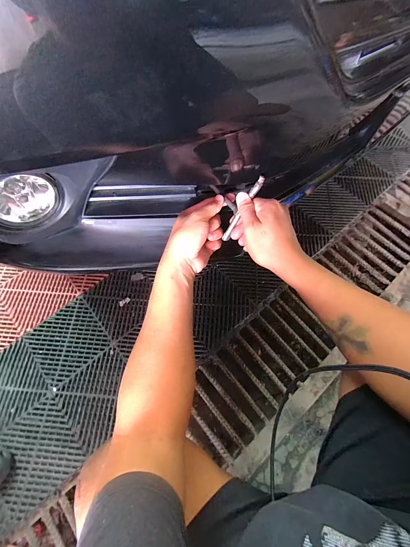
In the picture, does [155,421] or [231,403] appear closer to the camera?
[155,421]

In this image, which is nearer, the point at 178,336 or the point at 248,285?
the point at 178,336

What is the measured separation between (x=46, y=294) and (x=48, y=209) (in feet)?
1.766

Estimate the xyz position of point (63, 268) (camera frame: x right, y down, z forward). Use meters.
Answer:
(-0.231, -0.007, 0.390)

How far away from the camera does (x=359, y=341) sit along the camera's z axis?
0.919 ft

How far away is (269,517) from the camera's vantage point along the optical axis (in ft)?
0.978

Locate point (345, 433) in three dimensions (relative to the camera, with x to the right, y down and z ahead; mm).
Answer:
(217, 246, 366)

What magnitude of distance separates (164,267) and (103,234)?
143mm

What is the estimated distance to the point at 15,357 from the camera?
697 mm

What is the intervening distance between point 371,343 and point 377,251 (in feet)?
2.502

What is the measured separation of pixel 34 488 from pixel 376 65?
1.048 meters

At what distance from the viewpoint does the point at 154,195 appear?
1.364 feet

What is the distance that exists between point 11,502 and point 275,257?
83.0 centimetres

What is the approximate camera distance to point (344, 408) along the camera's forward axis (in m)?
0.377

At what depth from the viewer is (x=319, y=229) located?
0.863 meters

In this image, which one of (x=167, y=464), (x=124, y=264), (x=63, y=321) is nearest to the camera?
(x=167, y=464)

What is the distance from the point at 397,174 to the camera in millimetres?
966

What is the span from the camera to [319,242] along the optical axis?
33.15 inches

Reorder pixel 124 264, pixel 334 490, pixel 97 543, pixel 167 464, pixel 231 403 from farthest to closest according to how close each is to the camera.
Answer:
pixel 231 403
pixel 124 264
pixel 334 490
pixel 167 464
pixel 97 543

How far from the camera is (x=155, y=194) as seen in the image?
41.4 centimetres

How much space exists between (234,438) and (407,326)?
0.550 metres

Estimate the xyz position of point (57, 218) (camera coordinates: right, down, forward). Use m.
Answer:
(-0.222, -0.083, 0.359)
